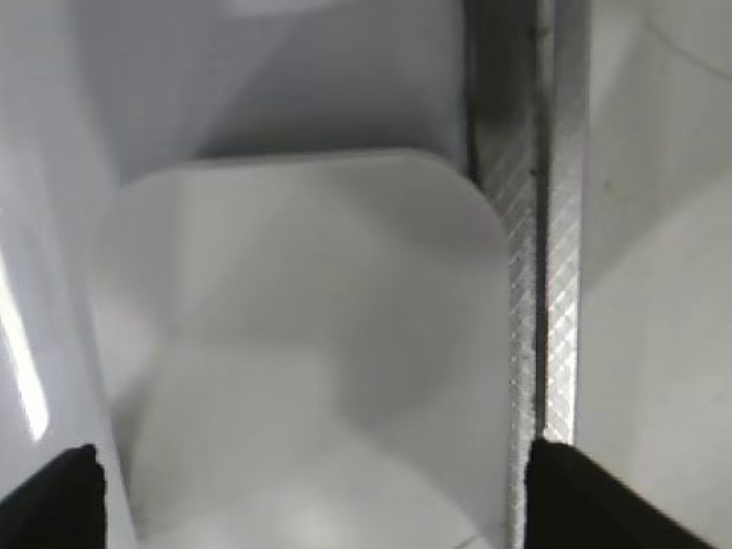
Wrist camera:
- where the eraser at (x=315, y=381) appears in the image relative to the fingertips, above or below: above
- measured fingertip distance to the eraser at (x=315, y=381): 2 cm
